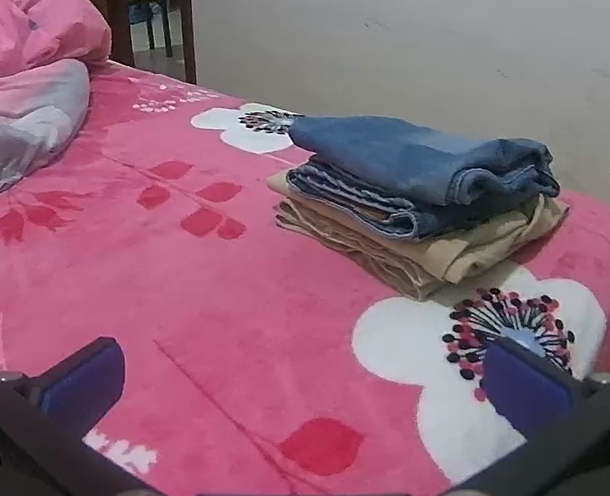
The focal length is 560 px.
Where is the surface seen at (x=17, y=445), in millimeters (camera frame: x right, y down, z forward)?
(-43, 30, 71)

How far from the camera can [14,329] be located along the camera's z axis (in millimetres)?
402

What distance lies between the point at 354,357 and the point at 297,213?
183 millimetres

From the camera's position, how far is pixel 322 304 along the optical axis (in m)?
0.45

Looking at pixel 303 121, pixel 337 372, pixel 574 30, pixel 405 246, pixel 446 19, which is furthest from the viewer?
pixel 446 19

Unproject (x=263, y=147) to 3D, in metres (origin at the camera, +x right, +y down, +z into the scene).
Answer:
(-0.053, -0.128, 0.697)

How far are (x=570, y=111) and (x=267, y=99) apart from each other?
106.2 cm

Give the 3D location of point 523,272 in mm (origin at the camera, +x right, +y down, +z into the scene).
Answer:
(198, 24, 478)

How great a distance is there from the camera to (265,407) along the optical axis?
1.143 feet

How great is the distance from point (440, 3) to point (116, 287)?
3.907ft

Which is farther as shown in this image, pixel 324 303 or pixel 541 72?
pixel 541 72

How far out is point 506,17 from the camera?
119.8 cm

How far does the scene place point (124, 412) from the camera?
13.03 inches

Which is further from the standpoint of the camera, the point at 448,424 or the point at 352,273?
the point at 352,273

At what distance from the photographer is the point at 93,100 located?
0.91 m

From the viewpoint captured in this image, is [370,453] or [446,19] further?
[446,19]

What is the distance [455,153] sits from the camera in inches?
17.54

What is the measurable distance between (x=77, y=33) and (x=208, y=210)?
618mm

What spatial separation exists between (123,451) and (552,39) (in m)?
1.25

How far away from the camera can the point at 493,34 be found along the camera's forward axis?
124.3 centimetres

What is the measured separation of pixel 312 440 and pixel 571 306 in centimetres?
26.7

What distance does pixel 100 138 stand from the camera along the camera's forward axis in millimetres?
753

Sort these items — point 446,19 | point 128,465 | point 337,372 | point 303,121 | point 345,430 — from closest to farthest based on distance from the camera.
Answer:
point 128,465 < point 345,430 < point 337,372 < point 303,121 < point 446,19
